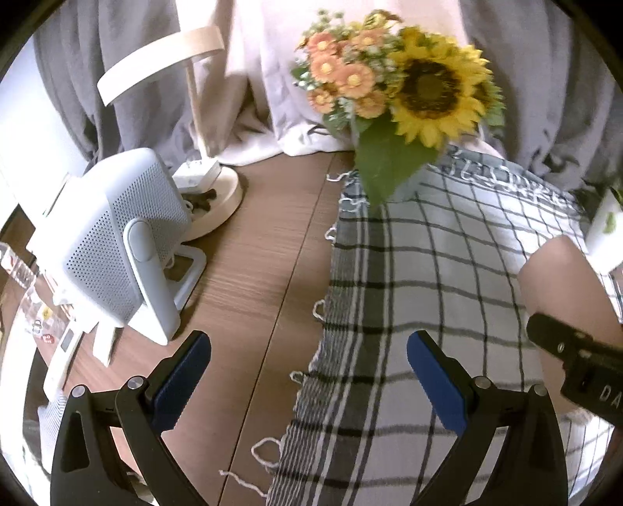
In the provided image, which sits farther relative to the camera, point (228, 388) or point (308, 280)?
point (308, 280)

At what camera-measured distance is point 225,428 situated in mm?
183

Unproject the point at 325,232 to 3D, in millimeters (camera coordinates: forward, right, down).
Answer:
(320, 22, -42)

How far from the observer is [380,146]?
214mm

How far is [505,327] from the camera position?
0.669 feet

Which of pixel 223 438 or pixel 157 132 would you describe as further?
pixel 157 132

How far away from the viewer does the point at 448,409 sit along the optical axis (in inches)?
2.45

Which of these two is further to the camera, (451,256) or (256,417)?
(451,256)

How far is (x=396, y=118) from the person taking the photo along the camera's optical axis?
0.17 m

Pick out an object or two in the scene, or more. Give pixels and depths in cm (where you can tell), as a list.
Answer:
- cup (565, 296)
- wooden table (257, 272): 29.1 cm

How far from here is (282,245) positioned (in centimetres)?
31.4

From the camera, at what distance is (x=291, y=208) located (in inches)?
14.13

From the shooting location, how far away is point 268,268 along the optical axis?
294 millimetres

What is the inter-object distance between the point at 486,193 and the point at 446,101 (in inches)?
11.56

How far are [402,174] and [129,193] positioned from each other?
0.24 m

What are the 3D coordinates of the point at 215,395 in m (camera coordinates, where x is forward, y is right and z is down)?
(0.204, -0.095, 0.133)

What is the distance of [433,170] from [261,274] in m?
0.36

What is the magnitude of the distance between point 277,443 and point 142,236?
0.22m
